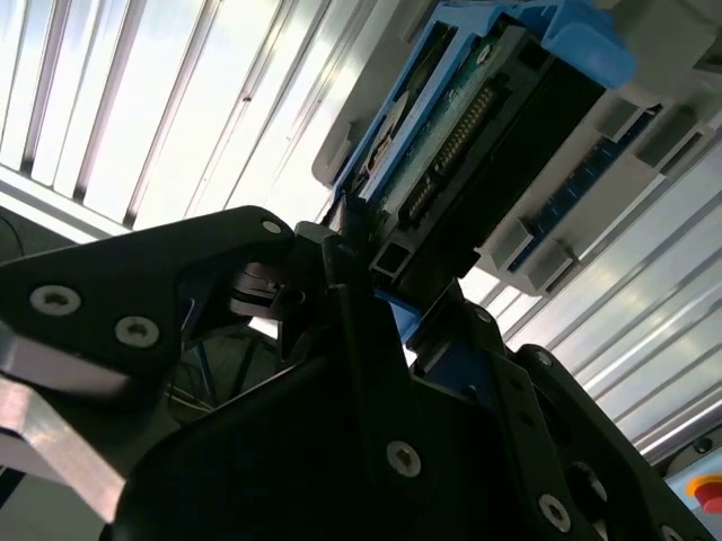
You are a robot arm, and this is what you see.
So how far away from us is the point at (448, 372) in this picture in inches?
4.7
Give me the difference in range between the point at (296, 371) and the point at (70, 363), the first being farther. [inches]
0.8
How far apart are the point at (298, 211) and the point at (70, 363) in real space, point to point in inches?
11.0
